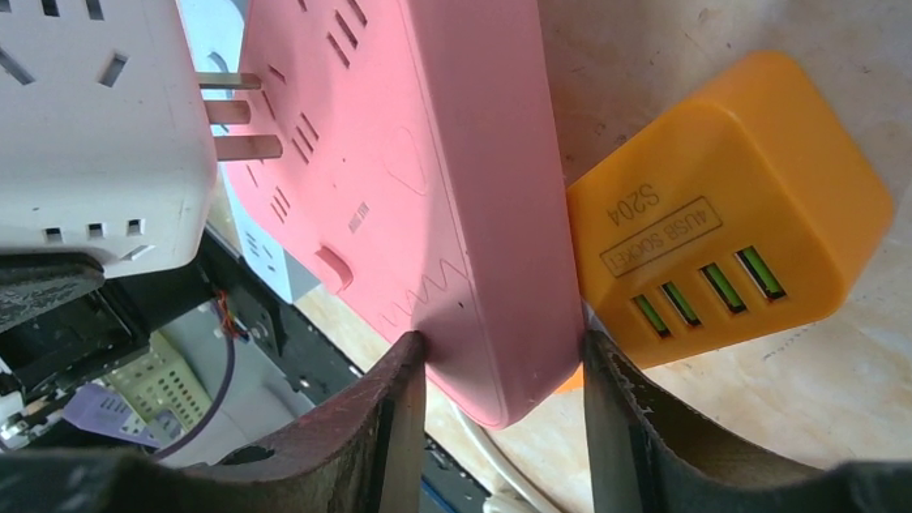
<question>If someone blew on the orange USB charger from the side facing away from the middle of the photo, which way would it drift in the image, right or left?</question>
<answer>left</answer>
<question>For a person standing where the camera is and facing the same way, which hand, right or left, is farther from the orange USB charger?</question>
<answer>left</answer>
